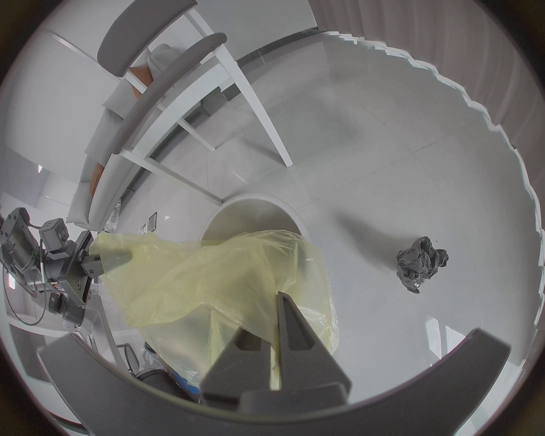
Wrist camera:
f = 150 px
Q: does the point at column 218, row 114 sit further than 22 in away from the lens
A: Yes
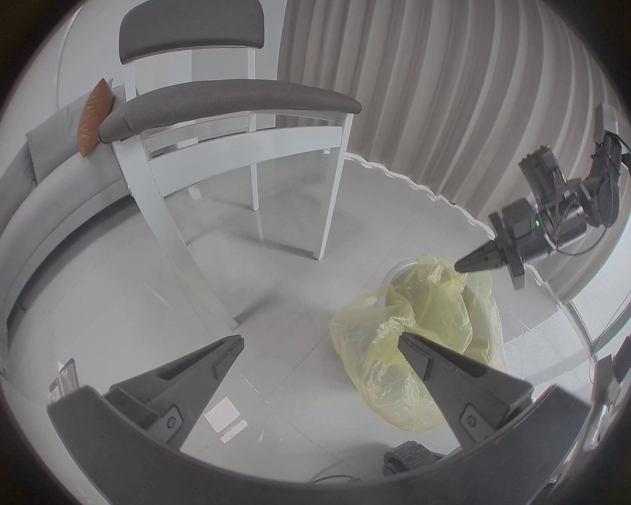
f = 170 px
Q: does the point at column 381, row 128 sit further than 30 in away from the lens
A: Yes
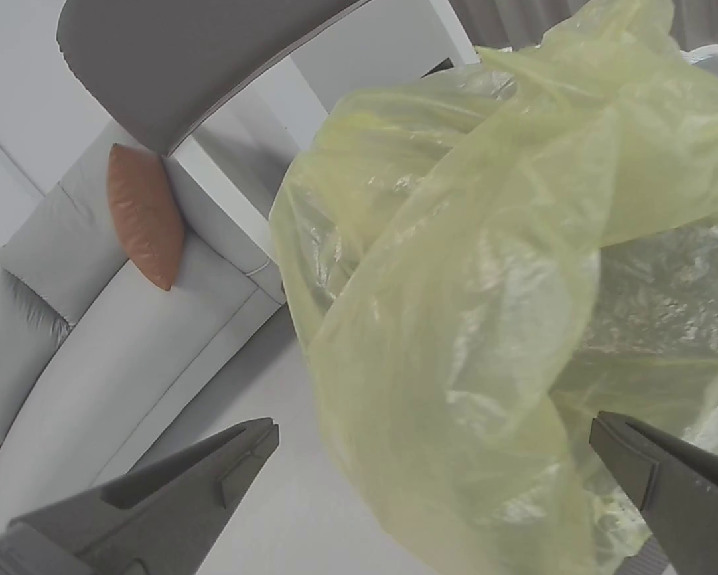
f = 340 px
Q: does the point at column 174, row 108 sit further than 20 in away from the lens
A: No
